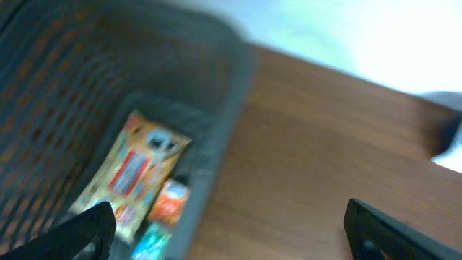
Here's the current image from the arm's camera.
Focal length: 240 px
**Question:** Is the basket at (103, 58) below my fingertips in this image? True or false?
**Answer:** false

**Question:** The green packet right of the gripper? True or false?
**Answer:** false

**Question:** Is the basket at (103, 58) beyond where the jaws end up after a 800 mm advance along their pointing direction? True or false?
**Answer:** false

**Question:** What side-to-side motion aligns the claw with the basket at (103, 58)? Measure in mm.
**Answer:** left: 221 mm

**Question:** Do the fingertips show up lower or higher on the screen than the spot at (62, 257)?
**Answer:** higher

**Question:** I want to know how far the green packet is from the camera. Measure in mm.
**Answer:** 405 mm

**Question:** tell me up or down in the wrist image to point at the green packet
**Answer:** down

